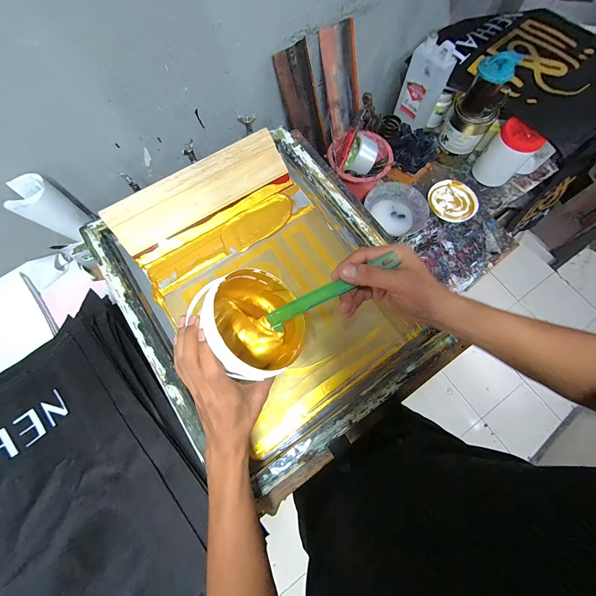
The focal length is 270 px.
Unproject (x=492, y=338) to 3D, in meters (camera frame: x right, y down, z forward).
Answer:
(0.219, 0.046, 0.306)

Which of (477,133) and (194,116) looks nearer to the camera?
(194,116)

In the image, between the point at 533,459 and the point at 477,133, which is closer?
the point at 477,133

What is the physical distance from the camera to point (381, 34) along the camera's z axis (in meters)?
0.683

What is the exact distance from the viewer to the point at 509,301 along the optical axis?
1515mm

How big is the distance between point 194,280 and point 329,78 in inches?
23.28

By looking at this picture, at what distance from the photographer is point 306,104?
65.5 centimetres

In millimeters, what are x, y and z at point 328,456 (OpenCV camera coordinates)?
(49, 256, 436)

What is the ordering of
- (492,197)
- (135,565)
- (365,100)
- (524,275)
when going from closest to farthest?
1. (135,565)
2. (365,100)
3. (492,197)
4. (524,275)

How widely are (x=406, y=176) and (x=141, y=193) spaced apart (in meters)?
0.654

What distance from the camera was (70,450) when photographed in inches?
19.55

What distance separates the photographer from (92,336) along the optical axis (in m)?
0.530

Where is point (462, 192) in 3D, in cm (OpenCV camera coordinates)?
(45.9, -29.4, 75.6)

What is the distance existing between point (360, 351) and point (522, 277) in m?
1.659

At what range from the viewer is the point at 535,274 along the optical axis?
61.59 inches

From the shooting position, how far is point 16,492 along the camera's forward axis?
473 mm

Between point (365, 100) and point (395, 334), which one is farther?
point (365, 100)

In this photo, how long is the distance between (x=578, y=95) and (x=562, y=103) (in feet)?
0.109

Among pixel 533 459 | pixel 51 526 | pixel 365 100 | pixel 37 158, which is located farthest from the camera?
pixel 533 459

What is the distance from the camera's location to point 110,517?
1.489 ft

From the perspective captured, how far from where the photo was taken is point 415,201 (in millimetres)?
698

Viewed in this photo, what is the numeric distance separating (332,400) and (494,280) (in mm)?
1508

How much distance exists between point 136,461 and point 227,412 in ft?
1.000
